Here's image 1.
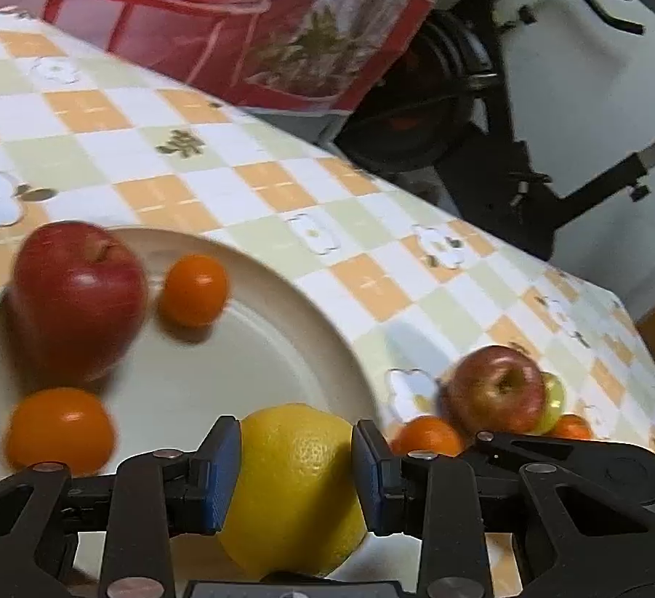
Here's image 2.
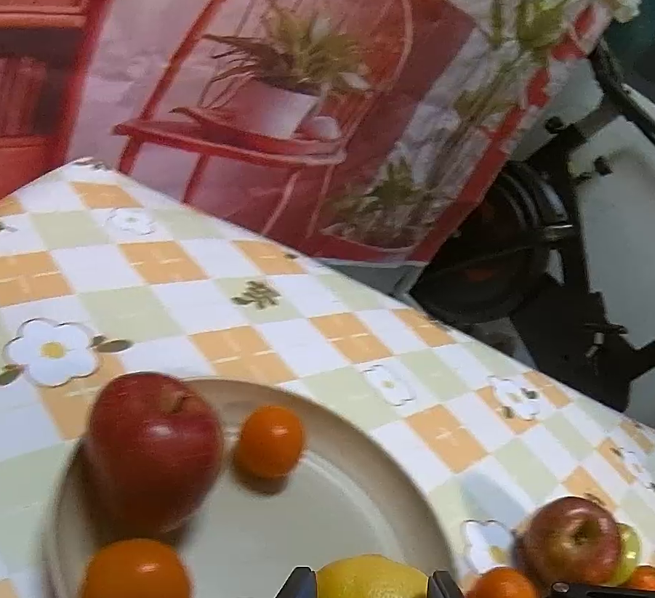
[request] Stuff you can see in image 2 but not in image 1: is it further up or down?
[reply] Up.
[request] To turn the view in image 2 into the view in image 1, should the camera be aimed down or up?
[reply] Down.
